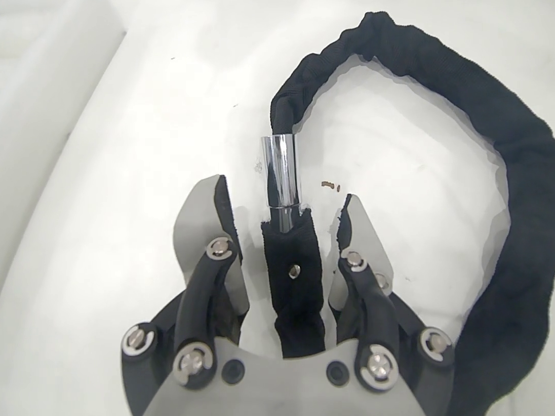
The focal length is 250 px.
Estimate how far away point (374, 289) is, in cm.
7.9
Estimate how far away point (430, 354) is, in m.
0.066
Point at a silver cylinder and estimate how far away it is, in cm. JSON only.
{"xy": [279, 149], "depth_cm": 11.8}
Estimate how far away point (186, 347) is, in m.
0.061
